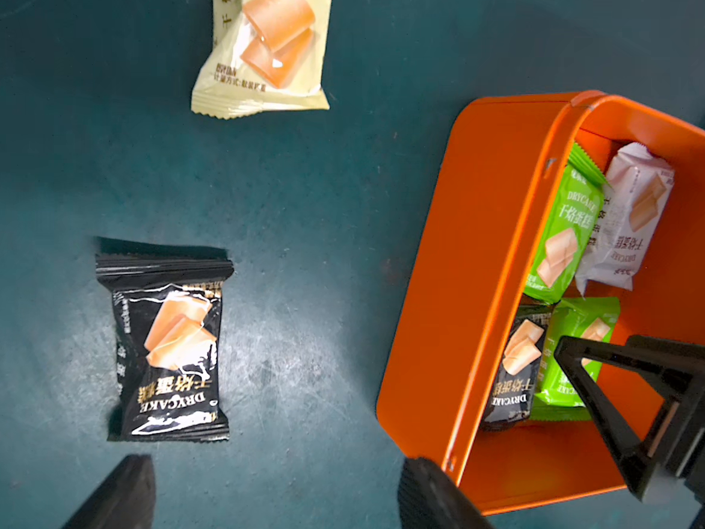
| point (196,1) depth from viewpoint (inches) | 5.4 |
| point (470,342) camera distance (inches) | 7.4 |
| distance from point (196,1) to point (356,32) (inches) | 2.6 |
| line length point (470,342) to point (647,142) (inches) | 6.0 |
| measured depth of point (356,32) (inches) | 6.7 |
